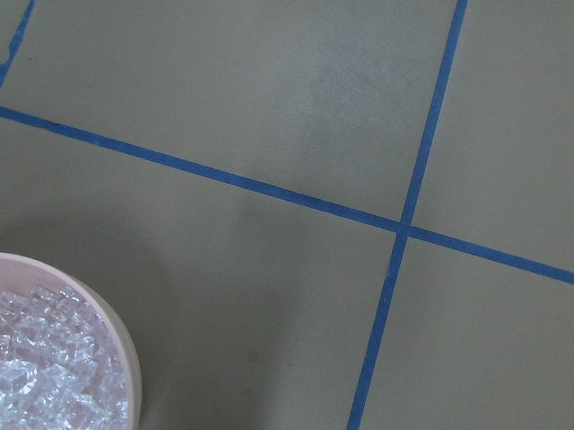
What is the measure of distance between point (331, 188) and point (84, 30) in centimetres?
28.3

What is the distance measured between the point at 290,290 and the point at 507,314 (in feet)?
0.613

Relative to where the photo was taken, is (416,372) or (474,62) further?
(474,62)

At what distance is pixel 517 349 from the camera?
0.349 m

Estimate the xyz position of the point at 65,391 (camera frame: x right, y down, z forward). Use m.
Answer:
(-0.164, 0.132, 0.304)

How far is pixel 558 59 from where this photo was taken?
0.395 m

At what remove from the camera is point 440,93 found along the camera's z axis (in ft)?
1.276

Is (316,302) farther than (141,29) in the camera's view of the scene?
No

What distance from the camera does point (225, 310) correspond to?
0.355m

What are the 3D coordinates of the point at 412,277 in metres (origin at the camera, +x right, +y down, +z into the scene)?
(0.108, 0.055, 0.360)

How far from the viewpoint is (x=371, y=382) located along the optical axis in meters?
0.345

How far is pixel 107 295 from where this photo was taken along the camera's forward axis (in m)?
0.356

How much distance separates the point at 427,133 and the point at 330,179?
0.100 metres

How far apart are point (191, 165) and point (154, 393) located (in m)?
0.197

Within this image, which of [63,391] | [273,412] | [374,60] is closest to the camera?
[63,391]

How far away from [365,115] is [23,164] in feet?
1.036

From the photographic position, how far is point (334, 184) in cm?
37.4

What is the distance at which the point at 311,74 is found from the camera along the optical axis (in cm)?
39.2

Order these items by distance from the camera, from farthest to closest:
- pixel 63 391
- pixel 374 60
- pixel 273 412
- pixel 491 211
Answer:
pixel 374 60 > pixel 491 211 > pixel 273 412 > pixel 63 391

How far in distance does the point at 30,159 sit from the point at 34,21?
0.461 feet

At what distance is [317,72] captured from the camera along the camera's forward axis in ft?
1.287

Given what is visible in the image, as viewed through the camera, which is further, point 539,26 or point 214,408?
point 539,26

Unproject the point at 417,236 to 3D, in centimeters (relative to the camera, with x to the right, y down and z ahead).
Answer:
(11.4, 2.1, 36.6)
